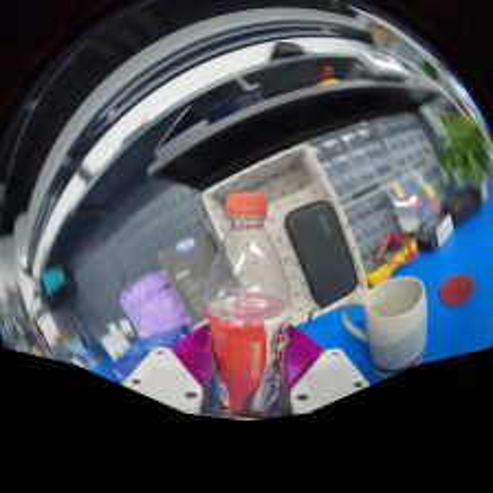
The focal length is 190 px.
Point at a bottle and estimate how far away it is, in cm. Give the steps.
Position in the image: (247, 289)
Edge pixels: (205, 304), (287, 304)
Size in pixels = 287 - 205 = 82 px
Real size ~ 4.7 cm
Distance from the camera = focal length * real size / size in pixels = 190 * 4.7 / 82 = 10.9 cm
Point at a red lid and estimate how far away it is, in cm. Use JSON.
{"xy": [249, 203], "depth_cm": 10.5}
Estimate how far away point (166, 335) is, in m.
0.390
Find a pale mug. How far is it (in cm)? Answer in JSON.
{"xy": [397, 311], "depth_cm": 17.8}
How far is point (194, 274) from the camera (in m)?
0.440
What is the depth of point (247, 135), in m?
0.401
